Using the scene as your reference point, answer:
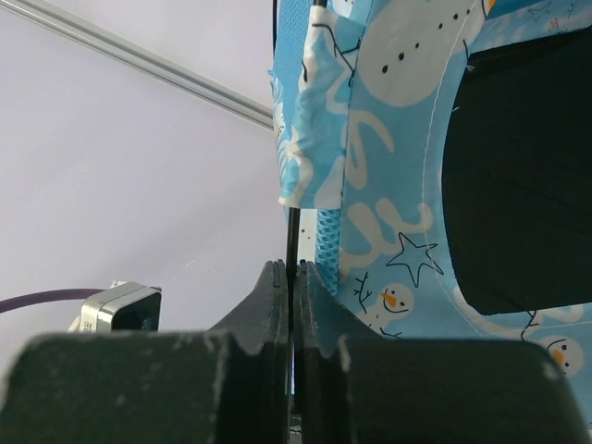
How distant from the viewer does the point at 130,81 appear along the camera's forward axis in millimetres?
624

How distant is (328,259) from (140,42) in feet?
2.036

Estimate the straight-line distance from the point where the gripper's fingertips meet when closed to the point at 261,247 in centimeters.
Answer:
59.2

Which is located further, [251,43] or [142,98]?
[142,98]

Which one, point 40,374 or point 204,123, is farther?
point 204,123

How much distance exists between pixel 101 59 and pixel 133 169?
190 millimetres

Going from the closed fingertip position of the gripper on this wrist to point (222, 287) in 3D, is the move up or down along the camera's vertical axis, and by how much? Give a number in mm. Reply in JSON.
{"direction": "down", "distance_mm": 100}

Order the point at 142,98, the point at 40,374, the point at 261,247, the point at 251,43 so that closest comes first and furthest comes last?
the point at 40,374 < the point at 251,43 < the point at 142,98 < the point at 261,247

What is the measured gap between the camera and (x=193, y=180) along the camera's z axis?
0.673 metres

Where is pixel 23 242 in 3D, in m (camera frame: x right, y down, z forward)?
(-0.413, 0.025, 0.539)

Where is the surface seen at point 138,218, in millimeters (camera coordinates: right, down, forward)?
(-273, -13, 622)

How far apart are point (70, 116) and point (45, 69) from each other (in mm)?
76

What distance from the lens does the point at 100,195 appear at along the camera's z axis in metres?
0.594

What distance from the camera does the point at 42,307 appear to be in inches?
21.64

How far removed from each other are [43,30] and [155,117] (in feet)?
0.661

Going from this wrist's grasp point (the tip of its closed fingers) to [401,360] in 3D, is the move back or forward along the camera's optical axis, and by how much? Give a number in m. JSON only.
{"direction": "back", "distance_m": 0.118}

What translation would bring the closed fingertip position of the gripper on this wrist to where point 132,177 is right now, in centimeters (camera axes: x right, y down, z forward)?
(-28.1, -10.3, 47.1)

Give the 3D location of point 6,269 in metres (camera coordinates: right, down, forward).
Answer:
(-0.430, 0.065, 0.528)

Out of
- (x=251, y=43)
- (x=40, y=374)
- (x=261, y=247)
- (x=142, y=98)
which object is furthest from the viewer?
(x=261, y=247)

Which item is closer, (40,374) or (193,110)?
(40,374)

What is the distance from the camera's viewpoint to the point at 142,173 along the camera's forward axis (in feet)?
2.060

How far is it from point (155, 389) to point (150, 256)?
64.8 centimetres

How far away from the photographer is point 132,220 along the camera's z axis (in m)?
0.617

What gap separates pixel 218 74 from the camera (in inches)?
25.16

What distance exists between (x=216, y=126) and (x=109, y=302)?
0.560 m

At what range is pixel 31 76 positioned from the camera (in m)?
0.552

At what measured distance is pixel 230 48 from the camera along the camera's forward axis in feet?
1.839
